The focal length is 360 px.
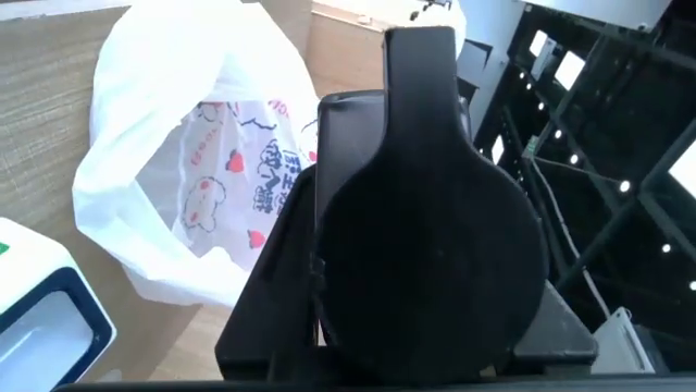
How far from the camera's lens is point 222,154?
460mm

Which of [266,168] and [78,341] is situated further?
[266,168]

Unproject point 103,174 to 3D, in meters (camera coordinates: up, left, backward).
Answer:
(0.013, 0.151, -0.218)

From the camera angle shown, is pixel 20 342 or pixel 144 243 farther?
pixel 144 243

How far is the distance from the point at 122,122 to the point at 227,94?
0.452ft

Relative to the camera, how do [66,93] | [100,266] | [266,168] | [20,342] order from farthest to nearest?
[266,168] > [100,266] > [66,93] > [20,342]

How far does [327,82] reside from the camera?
0.766 m

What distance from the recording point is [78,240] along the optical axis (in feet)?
1.002

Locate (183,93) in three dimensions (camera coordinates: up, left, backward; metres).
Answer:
(0.069, 0.110, -0.237)

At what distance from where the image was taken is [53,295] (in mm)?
229

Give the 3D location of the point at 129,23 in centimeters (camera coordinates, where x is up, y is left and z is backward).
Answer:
(12.0, 15.2, -24.5)

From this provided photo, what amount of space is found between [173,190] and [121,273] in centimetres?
10.8

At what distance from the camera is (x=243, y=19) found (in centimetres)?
25.7

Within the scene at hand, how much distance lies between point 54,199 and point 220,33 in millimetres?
182

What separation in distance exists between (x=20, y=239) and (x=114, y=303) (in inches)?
7.40

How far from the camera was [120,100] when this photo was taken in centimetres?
22.4

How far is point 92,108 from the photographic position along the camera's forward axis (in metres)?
0.250

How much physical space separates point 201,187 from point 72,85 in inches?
9.00

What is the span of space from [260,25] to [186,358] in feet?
1.629

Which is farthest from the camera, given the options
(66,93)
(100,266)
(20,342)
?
(100,266)

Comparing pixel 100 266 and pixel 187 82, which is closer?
pixel 187 82

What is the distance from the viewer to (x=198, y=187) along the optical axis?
0.468 m

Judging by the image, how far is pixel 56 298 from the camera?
0.231 metres
